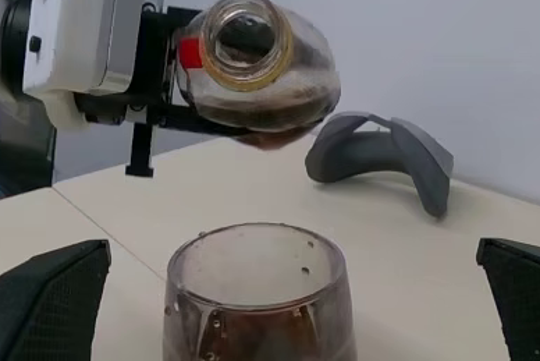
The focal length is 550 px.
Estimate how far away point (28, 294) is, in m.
0.07
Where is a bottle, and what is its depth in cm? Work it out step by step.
Position in the image: (256, 68)
Edges: (201, 13), (313, 126)
Size in the image = sqrt((313 - 201)^2 + (126 - 13)^2) = 159 px
Real size: about 6.0 cm
Distance = focal length * real size / size in the image = 550 * 6.0 / 159 = 20.8 cm
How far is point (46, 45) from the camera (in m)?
0.19
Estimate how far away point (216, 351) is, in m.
0.19
